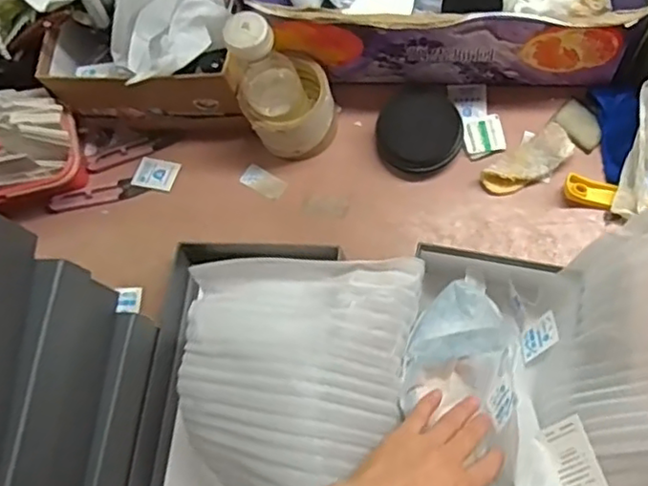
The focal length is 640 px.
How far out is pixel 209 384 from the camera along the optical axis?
0.557 meters

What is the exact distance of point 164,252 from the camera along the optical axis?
2.381 ft

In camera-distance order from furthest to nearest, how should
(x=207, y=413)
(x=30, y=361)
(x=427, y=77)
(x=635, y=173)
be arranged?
(x=427, y=77) → (x=635, y=173) → (x=207, y=413) → (x=30, y=361)

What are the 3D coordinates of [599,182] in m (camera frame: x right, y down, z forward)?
(0.293, -0.064, 0.635)

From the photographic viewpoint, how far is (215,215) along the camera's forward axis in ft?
2.371

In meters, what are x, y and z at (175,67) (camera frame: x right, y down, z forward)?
(-0.137, -0.170, 0.631)

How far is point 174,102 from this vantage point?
2.332 ft

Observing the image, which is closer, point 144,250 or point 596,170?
point 596,170

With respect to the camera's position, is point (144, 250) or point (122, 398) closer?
point (122, 398)

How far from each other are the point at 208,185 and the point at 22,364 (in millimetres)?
291

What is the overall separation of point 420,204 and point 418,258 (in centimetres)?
12.8

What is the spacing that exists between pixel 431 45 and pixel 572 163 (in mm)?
203

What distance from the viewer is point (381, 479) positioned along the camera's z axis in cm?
45.0

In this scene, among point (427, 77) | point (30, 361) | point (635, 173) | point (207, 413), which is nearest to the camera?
point (30, 361)

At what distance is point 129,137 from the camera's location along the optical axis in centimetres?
75.2

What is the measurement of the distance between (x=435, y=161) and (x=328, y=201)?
0.126 metres

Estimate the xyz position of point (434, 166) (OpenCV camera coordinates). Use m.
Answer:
(0.120, -0.083, 0.673)

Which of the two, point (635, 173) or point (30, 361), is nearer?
point (30, 361)

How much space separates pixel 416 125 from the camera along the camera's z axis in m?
0.655

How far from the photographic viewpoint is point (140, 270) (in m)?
0.723

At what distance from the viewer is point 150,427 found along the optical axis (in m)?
0.628

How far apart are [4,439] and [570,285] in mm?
433

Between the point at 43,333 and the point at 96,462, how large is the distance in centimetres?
12.7
